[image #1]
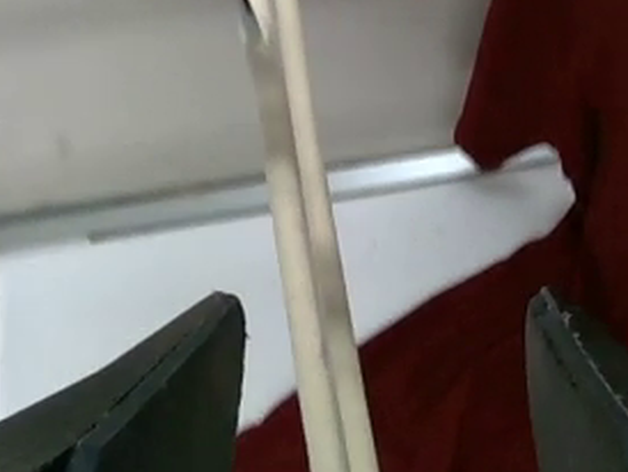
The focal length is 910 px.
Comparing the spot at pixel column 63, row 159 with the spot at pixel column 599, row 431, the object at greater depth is the spot at pixel column 63, row 159.
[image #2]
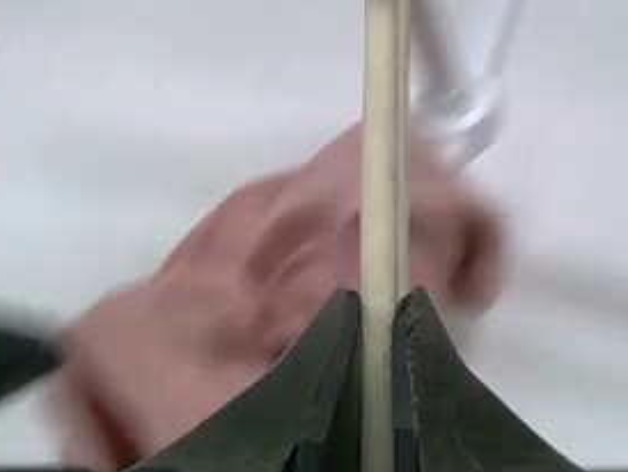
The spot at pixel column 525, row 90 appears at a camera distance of 58.4 cm.
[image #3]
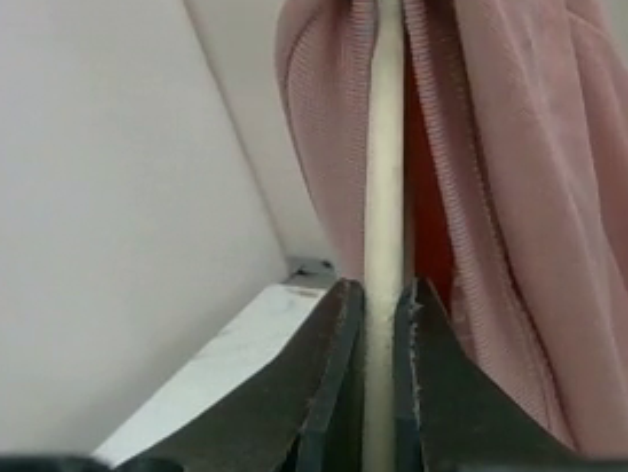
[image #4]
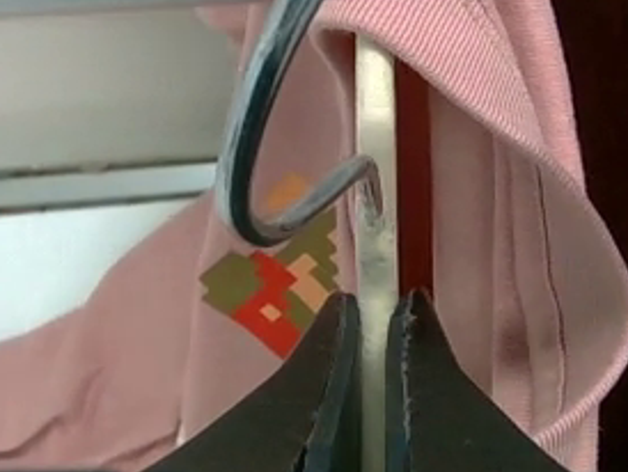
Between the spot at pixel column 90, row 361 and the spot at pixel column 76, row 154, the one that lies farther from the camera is the spot at pixel column 76, row 154.
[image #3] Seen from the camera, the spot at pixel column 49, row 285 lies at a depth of 80.2 cm.
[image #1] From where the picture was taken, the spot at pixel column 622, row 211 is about 44.6 cm away.
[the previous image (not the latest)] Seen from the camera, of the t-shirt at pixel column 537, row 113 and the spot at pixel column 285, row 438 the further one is the t-shirt at pixel column 537, row 113.
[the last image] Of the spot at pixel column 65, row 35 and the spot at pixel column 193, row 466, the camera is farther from the spot at pixel column 65, row 35.
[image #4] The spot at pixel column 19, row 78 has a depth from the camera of 56.5 cm.
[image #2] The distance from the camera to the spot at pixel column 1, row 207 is 71.5 cm.
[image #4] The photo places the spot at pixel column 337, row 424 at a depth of 9.2 cm.
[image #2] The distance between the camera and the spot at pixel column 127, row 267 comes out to 63.6 cm.
